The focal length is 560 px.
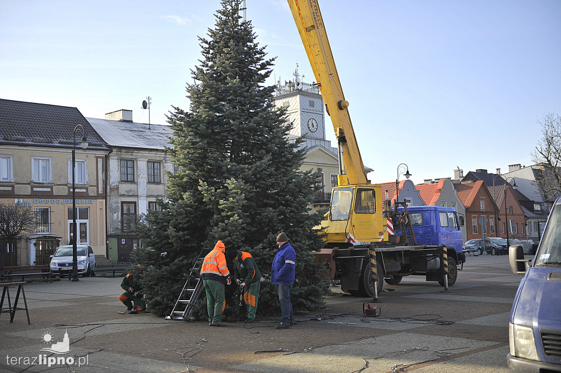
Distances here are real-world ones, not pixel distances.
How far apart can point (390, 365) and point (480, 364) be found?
118 centimetres

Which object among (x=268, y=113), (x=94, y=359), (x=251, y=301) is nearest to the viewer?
(x=94, y=359)

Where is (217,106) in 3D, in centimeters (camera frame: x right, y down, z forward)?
(-152, -194, 1364)

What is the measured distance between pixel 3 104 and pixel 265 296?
1350 inches

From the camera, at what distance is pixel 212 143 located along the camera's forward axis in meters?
13.7

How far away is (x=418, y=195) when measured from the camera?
171ft

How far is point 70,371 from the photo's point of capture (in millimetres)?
7672

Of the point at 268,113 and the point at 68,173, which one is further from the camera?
the point at 68,173

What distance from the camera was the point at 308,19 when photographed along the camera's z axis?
1540 centimetres

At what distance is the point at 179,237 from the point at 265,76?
4.76m

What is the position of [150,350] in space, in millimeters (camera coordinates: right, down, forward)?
(-2080, 2630, 9039)

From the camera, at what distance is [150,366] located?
25.7 ft

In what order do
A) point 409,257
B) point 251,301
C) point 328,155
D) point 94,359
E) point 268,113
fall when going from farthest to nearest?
point 328,155 → point 409,257 → point 268,113 → point 251,301 → point 94,359

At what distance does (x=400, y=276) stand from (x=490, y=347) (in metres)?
12.7

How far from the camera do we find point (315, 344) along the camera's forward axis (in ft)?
30.3

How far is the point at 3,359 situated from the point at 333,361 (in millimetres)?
4945

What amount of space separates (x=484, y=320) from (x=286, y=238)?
438 cm

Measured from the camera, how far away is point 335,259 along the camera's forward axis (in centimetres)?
1619

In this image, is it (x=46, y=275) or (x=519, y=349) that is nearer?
(x=519, y=349)

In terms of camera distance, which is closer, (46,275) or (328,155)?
(46,275)

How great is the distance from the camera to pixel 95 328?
11.3m

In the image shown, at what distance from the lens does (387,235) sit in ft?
58.7

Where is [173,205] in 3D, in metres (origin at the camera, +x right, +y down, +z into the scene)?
(-2.50, 0.44, 13.20)
